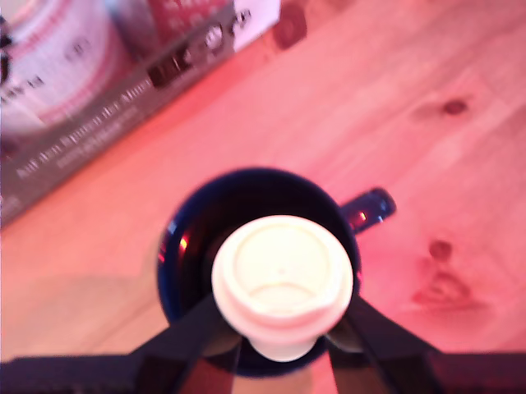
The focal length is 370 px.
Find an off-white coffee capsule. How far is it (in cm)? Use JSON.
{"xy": [282, 278], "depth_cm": 9.4}
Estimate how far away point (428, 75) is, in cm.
28.1
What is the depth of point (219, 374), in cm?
9.8
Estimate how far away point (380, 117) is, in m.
0.271
